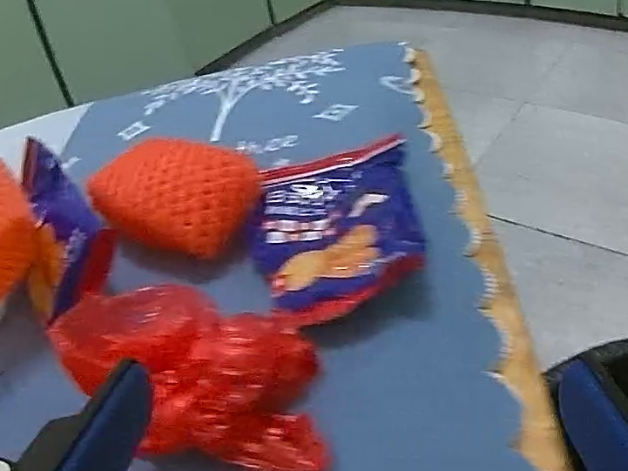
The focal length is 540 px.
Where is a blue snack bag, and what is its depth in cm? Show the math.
Pixel: (334, 232)
Endpoints: (253, 257), (415, 213)
Apparent span = √((415 − 253)² + (257 − 213)²) = 168 px
Physical span ≈ 8.5 cm
Depth = focal length × physical span / apparent span = 540 × 8.5 / 168 = 27.3 cm
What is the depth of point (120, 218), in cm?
29.2
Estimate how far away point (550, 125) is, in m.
1.290
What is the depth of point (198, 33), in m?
1.814
